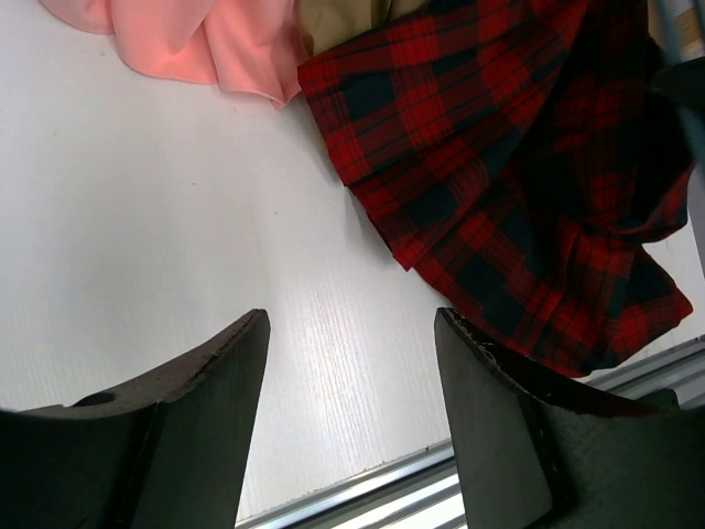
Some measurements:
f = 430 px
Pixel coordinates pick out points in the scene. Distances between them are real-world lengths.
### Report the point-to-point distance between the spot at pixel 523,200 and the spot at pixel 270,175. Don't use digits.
Twenty-eight centimetres.

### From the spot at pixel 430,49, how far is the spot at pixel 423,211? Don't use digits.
Thirteen centimetres.

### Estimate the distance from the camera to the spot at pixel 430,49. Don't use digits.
Thirty-five centimetres.

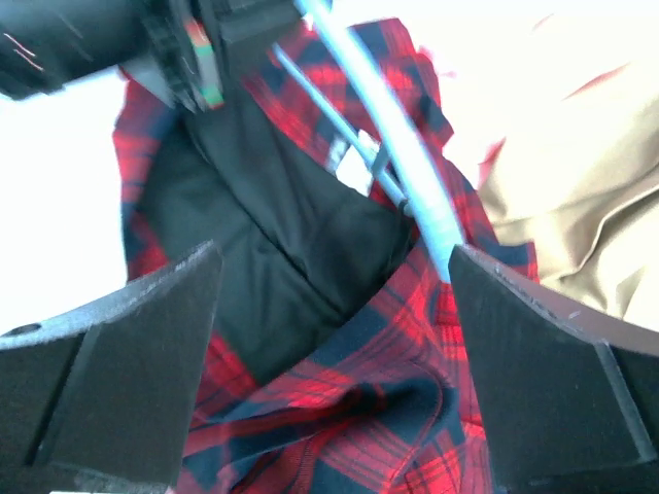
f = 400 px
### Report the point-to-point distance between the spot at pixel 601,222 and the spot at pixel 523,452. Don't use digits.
Twenty-nine centimetres.

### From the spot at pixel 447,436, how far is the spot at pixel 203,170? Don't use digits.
Twenty-seven centimetres.

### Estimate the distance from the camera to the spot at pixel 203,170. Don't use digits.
Thirty-three centimetres.

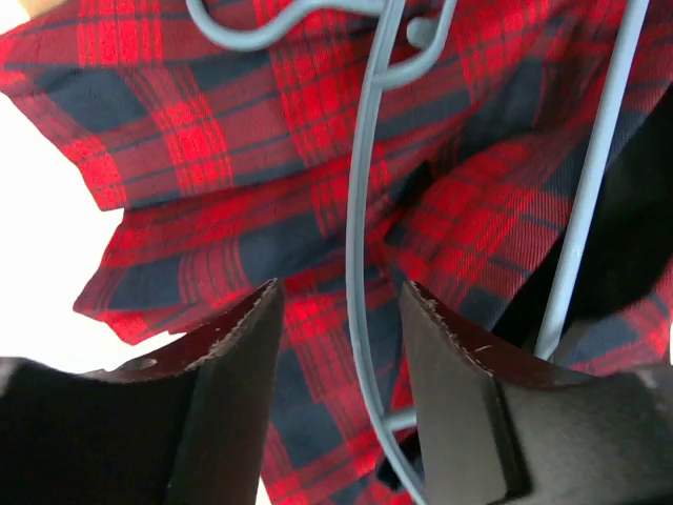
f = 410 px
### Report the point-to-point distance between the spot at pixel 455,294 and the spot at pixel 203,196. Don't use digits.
Eighteen centimetres.

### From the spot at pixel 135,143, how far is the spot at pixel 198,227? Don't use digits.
Six centimetres.

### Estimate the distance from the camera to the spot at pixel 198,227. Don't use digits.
Twenty-six centimetres.

